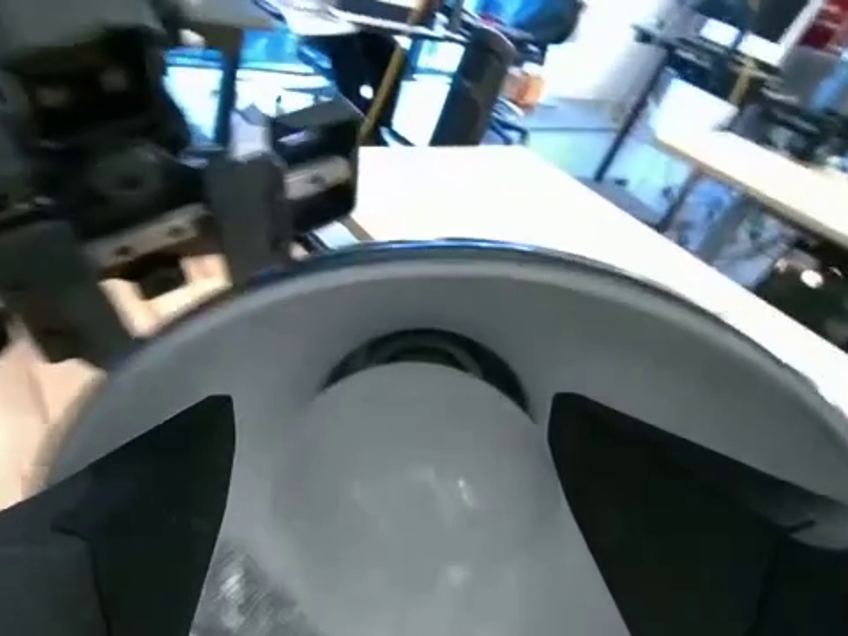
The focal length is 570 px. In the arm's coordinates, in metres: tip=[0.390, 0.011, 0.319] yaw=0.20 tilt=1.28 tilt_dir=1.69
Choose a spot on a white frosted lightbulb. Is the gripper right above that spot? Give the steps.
White frosted lightbulb: at (412, 440)
Spot straight below the gripper: (340, 546)
Offset right in the picture ≈ 0.011 m
Offset up in the picture ≈ 0.014 m
Picture right, in the arm's axes = (cos(yaw), sin(yaw)) = (cos(0.20), sin(0.20)) = (0.980, 0.199)
Picture up, in the arm's axes = (-sin(yaw), cos(yaw)) = (-0.199, 0.980)
Move = offset right × picture right + offset up × picture up = 0.011 × (0.980, 0.199) + 0.014 × (-0.199, 0.980) = (0.008, 0.016) m
New position = tip + move = (0.390, 0.011) + (0.008, 0.016) = (0.398, 0.027) m
Length of the move = √(0.008² + 0.016²) = 0.018 m
Lined up (within 0.02 m)? 0.018 < 0.02, so yes
